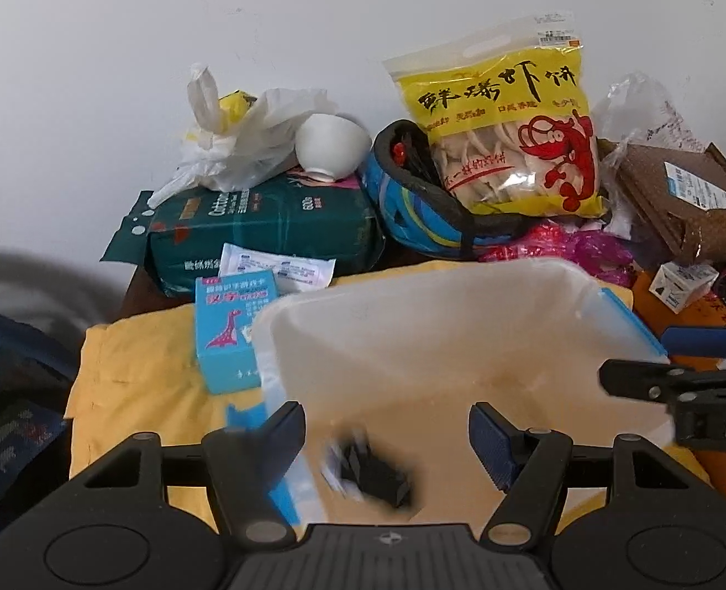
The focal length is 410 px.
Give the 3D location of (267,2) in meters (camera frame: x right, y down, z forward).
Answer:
(-0.133, -0.392, 0.438)

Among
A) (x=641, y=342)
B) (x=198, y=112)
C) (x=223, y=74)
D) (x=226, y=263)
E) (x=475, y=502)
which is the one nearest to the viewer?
(x=641, y=342)

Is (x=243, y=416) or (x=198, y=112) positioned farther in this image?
(x=198, y=112)

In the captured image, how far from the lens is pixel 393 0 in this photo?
45.6cm

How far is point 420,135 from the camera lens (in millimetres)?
542

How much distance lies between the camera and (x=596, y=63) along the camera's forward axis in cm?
51.7

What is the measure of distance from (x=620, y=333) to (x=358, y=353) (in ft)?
0.691

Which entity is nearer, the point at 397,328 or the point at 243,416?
the point at 243,416

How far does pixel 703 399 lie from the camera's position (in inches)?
4.28

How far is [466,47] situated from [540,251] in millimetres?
298

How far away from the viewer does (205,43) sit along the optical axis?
1.513ft

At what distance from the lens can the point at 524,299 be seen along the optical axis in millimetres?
344

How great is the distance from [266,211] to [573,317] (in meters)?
0.342

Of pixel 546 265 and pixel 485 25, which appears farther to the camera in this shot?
pixel 485 25

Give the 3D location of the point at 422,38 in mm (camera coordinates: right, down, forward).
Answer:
(79, -364, 496)

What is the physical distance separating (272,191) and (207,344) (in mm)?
240

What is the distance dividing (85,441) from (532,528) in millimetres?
368

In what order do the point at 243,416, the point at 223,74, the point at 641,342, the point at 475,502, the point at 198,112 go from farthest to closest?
the point at 223,74 > the point at 198,112 > the point at 475,502 > the point at 641,342 > the point at 243,416

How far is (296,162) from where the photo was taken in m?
0.529

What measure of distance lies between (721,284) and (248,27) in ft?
2.403

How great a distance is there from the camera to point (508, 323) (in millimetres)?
357

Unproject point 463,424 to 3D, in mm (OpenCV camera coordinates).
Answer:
(92, 119, 360)

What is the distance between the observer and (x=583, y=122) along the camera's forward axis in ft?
1.467
